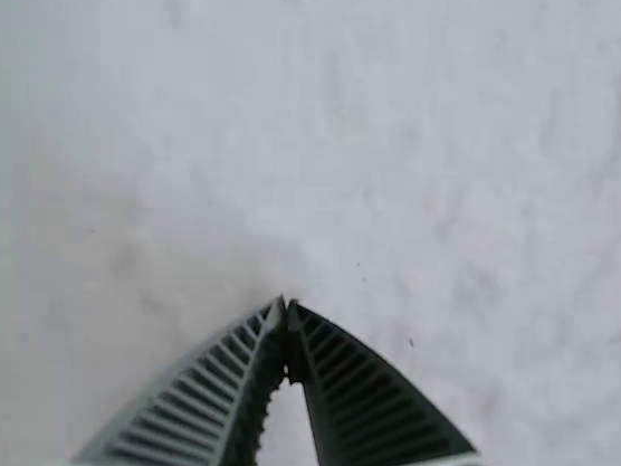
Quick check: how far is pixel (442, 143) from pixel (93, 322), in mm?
approx 104 mm
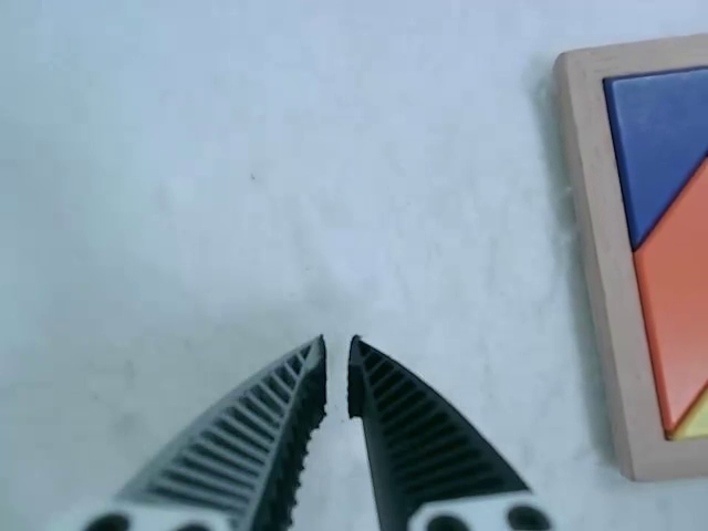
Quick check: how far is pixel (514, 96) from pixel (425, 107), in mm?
approx 27 mm
